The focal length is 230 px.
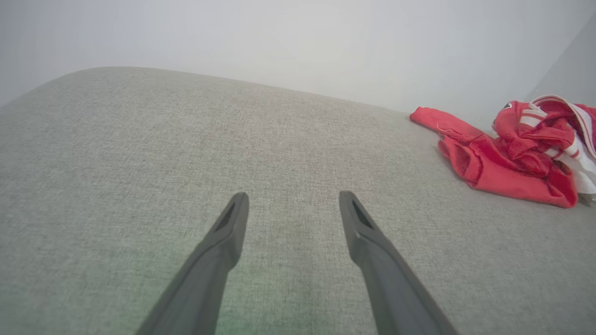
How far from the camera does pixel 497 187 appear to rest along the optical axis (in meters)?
0.226

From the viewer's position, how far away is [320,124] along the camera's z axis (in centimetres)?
27.1

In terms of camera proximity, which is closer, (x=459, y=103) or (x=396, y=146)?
(x=396, y=146)

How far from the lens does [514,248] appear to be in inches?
7.15

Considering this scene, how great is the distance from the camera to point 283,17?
0.466m

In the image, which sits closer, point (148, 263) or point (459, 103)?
point (148, 263)

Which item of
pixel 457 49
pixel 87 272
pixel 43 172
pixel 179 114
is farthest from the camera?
pixel 457 49

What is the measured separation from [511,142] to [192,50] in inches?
22.69

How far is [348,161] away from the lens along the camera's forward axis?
22.3 cm

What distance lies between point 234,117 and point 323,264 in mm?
178

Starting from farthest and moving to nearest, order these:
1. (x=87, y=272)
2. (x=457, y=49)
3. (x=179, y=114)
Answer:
(x=457, y=49)
(x=179, y=114)
(x=87, y=272)

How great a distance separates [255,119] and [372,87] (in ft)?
1.376

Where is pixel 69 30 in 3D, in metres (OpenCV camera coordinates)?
(-0.487, -0.285, 0.461)

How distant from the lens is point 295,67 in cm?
53.4

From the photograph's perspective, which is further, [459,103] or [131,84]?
[459,103]

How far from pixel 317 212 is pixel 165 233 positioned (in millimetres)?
101

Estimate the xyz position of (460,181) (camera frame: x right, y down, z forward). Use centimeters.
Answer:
(16.8, 1.9, 23.2)

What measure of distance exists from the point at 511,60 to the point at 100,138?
814 millimetres

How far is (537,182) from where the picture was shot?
23.4cm

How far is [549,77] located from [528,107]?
0.602m

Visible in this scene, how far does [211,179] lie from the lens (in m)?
0.178

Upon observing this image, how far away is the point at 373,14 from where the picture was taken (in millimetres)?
468

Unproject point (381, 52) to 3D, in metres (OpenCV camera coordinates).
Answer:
(0.194, -0.252, 0.518)
